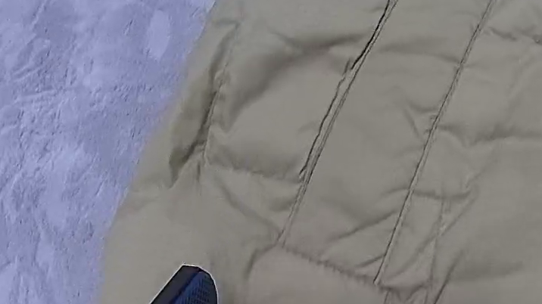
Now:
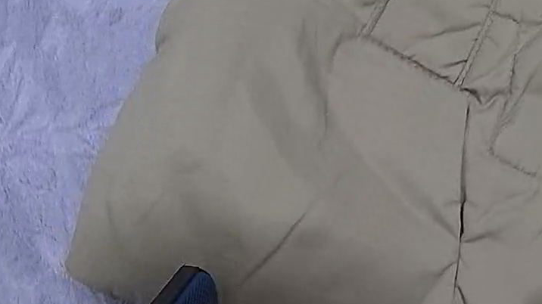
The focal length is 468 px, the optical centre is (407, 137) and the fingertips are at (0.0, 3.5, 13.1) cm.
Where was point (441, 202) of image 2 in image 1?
out of view
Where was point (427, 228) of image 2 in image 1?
out of view
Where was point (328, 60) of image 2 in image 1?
[244, 280]
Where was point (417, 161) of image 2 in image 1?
out of view
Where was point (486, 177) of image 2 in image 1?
out of view
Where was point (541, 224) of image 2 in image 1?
out of view
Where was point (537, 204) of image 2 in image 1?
out of view
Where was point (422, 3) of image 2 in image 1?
[335, 199]
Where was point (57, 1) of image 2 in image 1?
[42, 221]
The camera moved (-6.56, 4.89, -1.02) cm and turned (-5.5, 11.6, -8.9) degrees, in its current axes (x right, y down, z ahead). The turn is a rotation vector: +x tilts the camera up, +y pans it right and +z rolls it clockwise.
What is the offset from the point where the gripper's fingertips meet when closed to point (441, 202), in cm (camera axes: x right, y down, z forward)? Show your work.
In image 1: out of view, so can't triangulate
Depth ≈ 14.2 cm
Right of the camera = (x - centre x) · depth / focal length = (441 - 407) · 14.2 / 468 = 1.0 cm
Down from the camera = (y - centre y) · depth / focal length = (202 - 137) · 14.2 / 468 = 2.0 cm
From the fingertips = (right, down, depth) - fingertips = (1.0, 2.0, 14.2) - (0.0, 3.5, 13.1) = (1.0, -1.5, 1.1) cm
Between the fingers? maybe
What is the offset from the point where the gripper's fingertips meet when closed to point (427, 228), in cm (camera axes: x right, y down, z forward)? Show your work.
In image 1: out of view, so can't triangulate
Depth ≈ 13.6 cm
Right of the camera = (x - centre x) · depth / focal length = (427 - 407) · 13.6 / 468 = 0.6 cm
Down from the camera = (y - centre y) · depth / focal length = (228 - 137) · 13.6 / 468 = 2.6 cm
From the fingertips = (right, down, depth) - fingertips = (0.6, 2.6, 13.6) - (0.0, 3.5, 13.1) = (0.6, -0.9, 0.5) cm
Between the fingers? maybe
